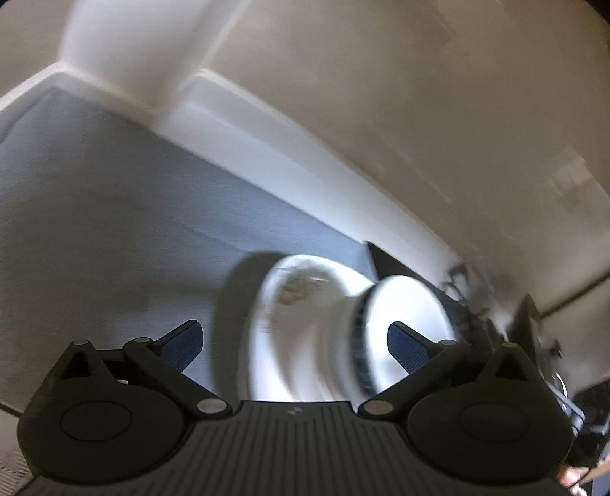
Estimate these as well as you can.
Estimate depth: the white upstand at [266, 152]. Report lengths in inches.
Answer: 15.3 in
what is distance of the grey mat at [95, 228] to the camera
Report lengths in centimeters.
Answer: 19.8 cm
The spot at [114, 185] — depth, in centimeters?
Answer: 22.6 cm
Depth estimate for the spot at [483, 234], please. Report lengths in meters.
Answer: 0.618 m
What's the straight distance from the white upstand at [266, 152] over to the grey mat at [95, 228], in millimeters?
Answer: 261 mm
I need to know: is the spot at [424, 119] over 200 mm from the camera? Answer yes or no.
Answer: yes
